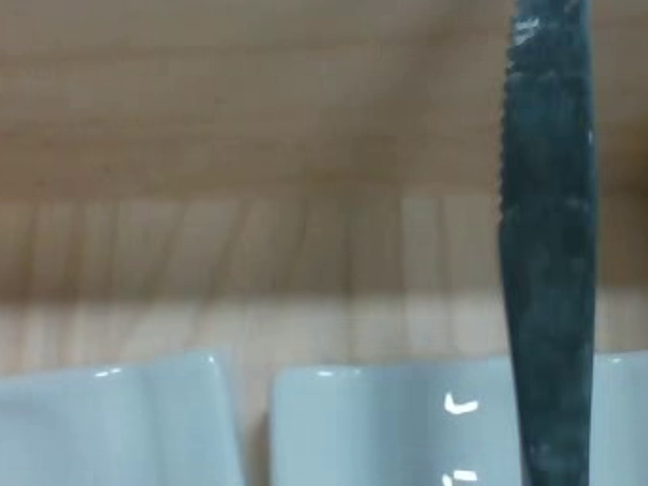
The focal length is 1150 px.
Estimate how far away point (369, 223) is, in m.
0.299
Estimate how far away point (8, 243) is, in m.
0.300
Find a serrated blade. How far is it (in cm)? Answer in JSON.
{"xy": [546, 230], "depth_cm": 17.3}
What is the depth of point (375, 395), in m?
0.262
